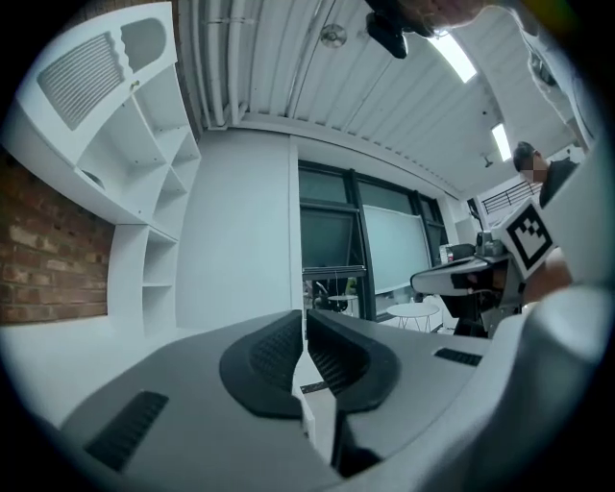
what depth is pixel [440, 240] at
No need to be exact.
Approx. 2.6m.

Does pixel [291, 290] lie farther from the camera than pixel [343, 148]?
No.

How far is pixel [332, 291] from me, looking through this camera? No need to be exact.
Approx. 1.7m.

